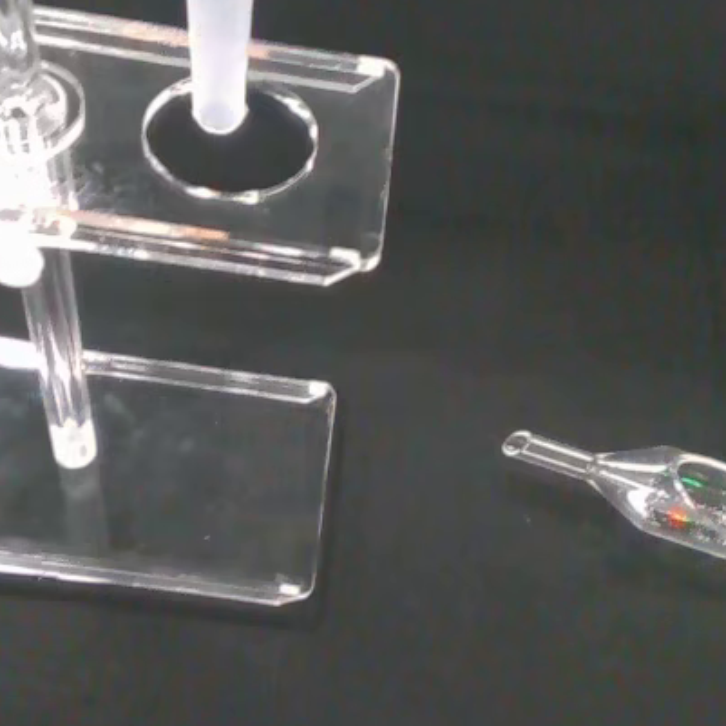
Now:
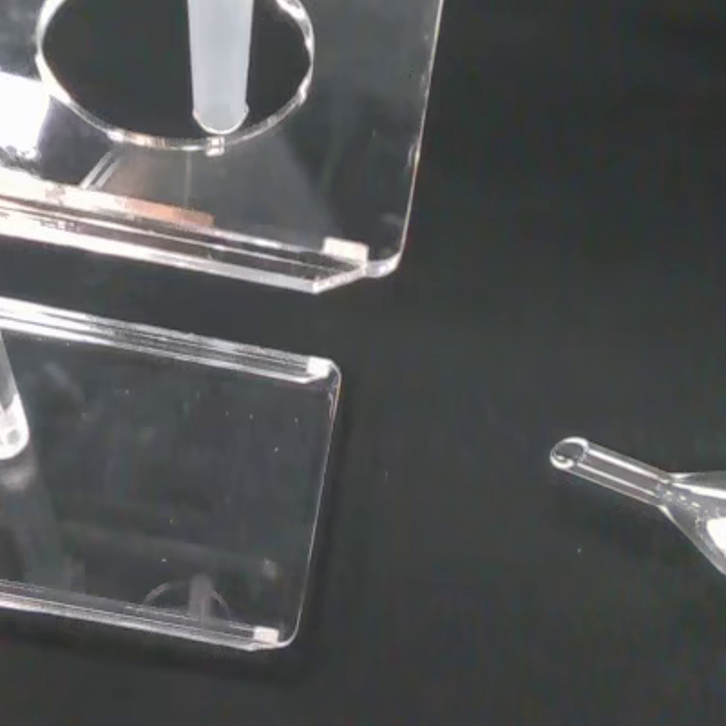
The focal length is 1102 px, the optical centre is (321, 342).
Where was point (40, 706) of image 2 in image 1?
[117, 651]
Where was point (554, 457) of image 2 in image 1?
[505, 447]
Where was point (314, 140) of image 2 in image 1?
[317, 190]
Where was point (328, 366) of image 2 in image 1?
[325, 388]
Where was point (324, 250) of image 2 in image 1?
[331, 255]
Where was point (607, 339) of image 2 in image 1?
[543, 359]
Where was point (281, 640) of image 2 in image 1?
[301, 593]
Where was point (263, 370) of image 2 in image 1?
[274, 394]
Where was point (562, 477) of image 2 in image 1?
[511, 463]
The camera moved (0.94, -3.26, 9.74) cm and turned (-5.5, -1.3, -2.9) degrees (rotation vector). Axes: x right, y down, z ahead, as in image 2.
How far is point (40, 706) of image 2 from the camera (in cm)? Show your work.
Match in image 1: (117, 651)
Lens distortion: small
With the camera's turn undone = (117, 651) rotated by (5.5, 1.3, 2.9) degrees = (134, 529)
Parallax in y = 529 - 706 = -177 px
Pixels from centre = 529 - 342 = 187 px
Depth = (focal length × move down - pixels from centre × move ahead) / parallax = (1102 × (-3.26) - 187 × 9.74) / (-177) = (-3592.52 - 1821.38) / (-177) = -5413.9 / (-177) = 30.6 cm
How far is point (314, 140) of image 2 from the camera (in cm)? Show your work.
Match in image 1: (317, 190)
Lens distortion: small
With the camera's turn undone = (317, 190) rotated by (5.5, 1.3, 2.9) degrees = (353, 81)
Parallax in y = 81 - 140 = -59 px
Pixels from centre = 81 - 342 = -261 px
Depth = (focal length × move down - pixels from centre × move ahead) / parallax = (1102 × (-3.26) - (-261) × 9.74) / (-59) = (-3592.52 - (-2542.14)) / (-59) = -1050.38 / (-59) = 17.8 cm
